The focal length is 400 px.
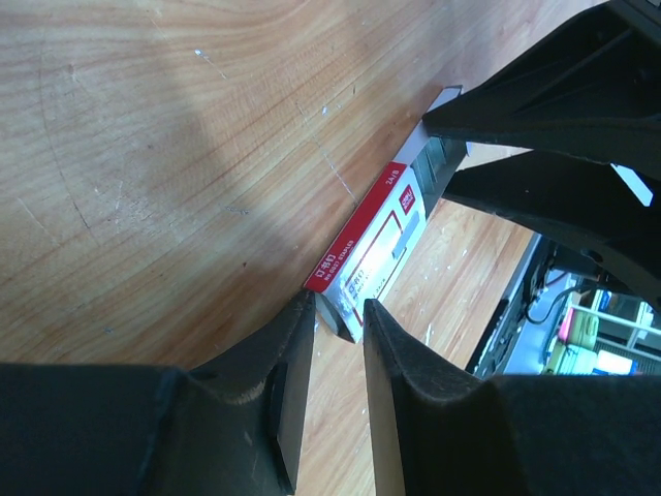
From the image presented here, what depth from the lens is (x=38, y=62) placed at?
72 mm

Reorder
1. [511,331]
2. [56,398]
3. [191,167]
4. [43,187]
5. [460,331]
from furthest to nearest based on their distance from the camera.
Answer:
[511,331] → [460,331] → [191,167] → [43,187] → [56,398]

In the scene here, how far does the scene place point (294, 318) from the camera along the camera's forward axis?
11.5 centimetres

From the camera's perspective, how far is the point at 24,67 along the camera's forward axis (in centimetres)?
7.1

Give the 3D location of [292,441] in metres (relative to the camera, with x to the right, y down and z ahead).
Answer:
(-0.012, 0.050, 0.105)

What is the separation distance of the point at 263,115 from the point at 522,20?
0.789 feet

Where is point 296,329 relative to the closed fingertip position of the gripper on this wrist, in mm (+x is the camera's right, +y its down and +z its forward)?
(-10, 2, -40)

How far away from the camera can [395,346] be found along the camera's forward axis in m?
0.094

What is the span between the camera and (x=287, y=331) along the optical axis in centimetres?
10.4

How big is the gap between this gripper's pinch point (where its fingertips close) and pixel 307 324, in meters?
0.018

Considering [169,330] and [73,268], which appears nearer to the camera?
[73,268]

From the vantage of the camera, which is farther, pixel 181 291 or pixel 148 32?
pixel 181 291

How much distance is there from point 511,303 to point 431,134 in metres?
0.345

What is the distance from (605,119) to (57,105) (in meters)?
0.153

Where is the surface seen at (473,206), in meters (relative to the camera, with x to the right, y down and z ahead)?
(0.070, -0.023, 0.206)

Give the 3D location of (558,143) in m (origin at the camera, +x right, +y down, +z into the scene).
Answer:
(0.081, -0.039, 0.145)

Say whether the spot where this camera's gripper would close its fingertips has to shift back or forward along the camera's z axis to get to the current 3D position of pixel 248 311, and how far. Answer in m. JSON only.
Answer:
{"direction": "back", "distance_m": 0.019}

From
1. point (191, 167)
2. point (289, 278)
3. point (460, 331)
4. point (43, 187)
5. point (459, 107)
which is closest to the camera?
point (43, 187)

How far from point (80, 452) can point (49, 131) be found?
69mm

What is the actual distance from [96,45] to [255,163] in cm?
4.8

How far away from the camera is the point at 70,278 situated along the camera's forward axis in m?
0.085

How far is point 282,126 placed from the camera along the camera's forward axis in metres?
0.122

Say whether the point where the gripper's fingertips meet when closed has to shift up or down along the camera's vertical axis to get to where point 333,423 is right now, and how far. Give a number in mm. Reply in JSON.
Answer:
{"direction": "down", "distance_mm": 64}

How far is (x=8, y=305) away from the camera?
7.7 centimetres

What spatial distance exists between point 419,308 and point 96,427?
22.8cm

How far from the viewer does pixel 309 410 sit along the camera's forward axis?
6.87 inches
